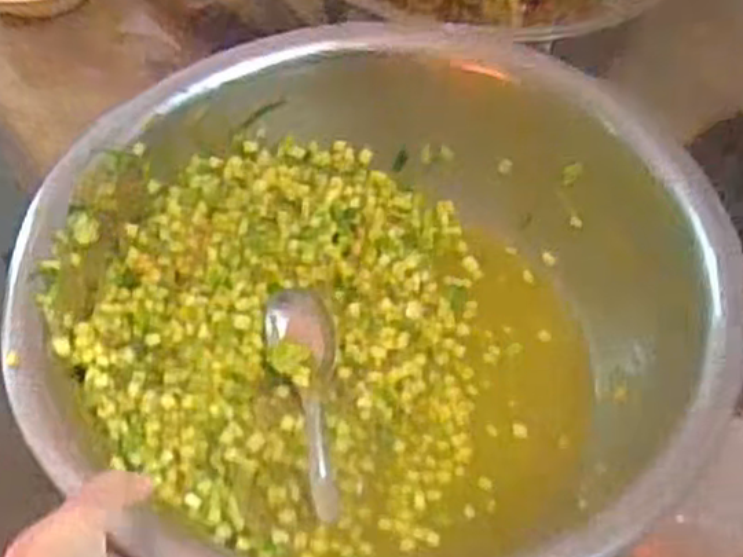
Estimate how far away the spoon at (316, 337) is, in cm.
63.2
